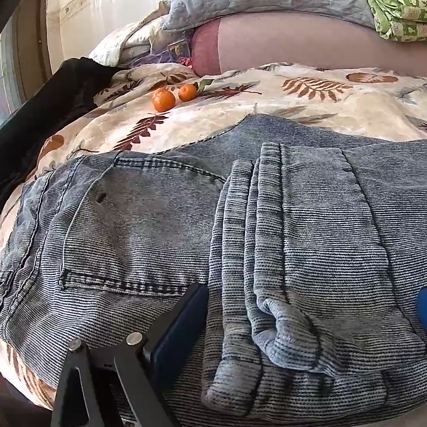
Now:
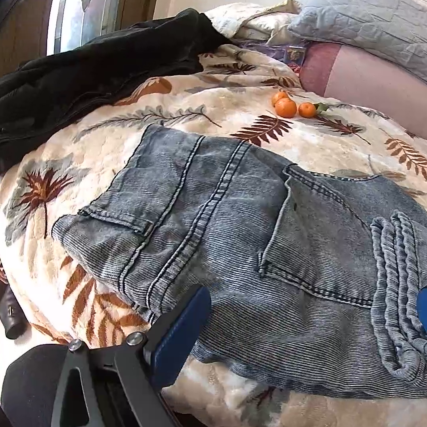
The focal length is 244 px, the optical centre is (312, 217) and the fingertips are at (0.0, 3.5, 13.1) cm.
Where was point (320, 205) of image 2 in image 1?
[150, 181]
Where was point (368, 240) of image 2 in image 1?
[215, 195]
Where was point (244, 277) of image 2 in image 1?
[55, 294]
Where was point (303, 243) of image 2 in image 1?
[99, 235]
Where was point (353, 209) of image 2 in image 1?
[202, 167]
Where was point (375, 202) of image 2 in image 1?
[241, 146]
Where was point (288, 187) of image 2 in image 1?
[99, 179]
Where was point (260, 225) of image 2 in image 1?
[61, 234]
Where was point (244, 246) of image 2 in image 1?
[53, 262]
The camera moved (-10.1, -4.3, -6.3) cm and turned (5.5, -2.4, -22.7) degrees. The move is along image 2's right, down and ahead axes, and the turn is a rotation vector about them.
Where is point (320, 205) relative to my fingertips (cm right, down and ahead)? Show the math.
In image 1: (150, 181)
Lens distortion: too large to triangulate
Estimated depth ~ 21.5 cm
Right of the camera = (x - centre x) * depth / focal length = (320 - 312) * 21.5 / 244 = 0.7 cm
Down from the camera = (y - centre y) * depth / focal length = (205 - 217) * 21.5 / 244 = -1.1 cm
From the fingertips = (right, down, depth) - fingertips = (0.7, -1.1, 21.5) - (0.0, 3.5, 13.1) = (0.7, -4.6, 8.4) cm
Between the fingers? no
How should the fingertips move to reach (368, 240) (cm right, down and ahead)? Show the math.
In image 1: (215, 195)
Lens distortion: small
Corrected for the turn = (215, 195) rotated by (-5.5, 2.4, 22.7) degrees = (238, 185)
Disparity in x = 238 - 368 = -130 px
Pixels from centre = 238 - 312 = -74 px
Depth = (focal length * move right - pixels from centre * move ahead) / disparity = (244 * (-10.1) - (-74) * (-6.3)) / (-130) = (-2464.4 - 466.2) / (-130) = -2930.6 / (-130) = 22.5 cm
Right of the camera = (x - centre x) * depth / focal length = (368 - 312) * 22.5 / 244 = 5.2 cm
Down from the camera = (y - centre y) * depth / focal length = (240 - 217) * 22.5 / 244 = 2.1 cm
From the fingertips = (right, down, depth) - fingertips = (5.2, 2.1, 22.5) - (0.0, 3.5, 13.1) = (5.2, -1.4, 9.4) cm
Between the fingers? no
